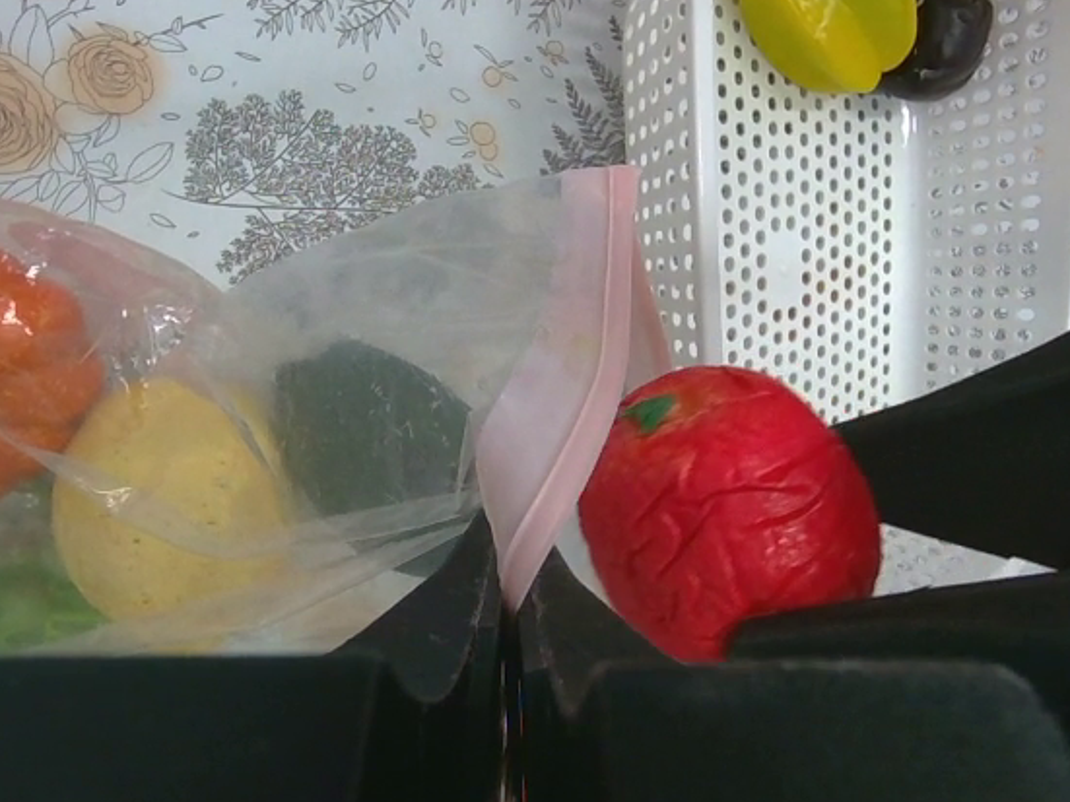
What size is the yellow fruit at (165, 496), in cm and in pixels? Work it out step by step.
Physical size ≈ 7.2 cm
Opposite edges: (135, 385), (193, 599)
Apparent size = √((193 - 135)² + (599 - 385)²) = 222 px
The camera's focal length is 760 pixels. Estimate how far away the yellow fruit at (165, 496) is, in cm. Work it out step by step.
Depth = focal length · physical size / apparent size = 760 · 7.2 / 222 = 24.6 cm
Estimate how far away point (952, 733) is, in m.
0.031
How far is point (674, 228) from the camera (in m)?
0.300
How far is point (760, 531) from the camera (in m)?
0.150
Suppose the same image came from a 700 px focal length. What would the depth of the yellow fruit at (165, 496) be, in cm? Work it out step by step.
Depth = focal length · physical size / apparent size = 700 · 7.2 / 222 = 22.7 cm
